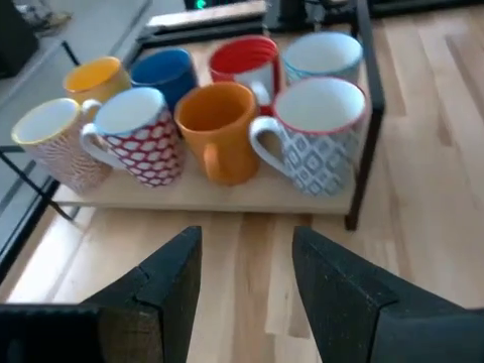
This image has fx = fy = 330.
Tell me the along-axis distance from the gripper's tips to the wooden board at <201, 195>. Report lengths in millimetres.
284 millimetres

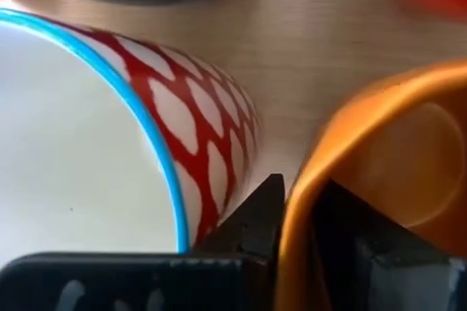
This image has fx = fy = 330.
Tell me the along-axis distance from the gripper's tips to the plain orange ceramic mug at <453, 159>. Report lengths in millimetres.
29 millimetres

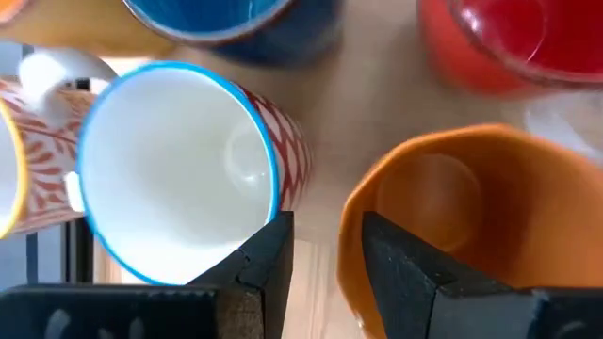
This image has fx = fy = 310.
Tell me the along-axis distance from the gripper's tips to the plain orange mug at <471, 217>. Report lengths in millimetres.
60 millimetres

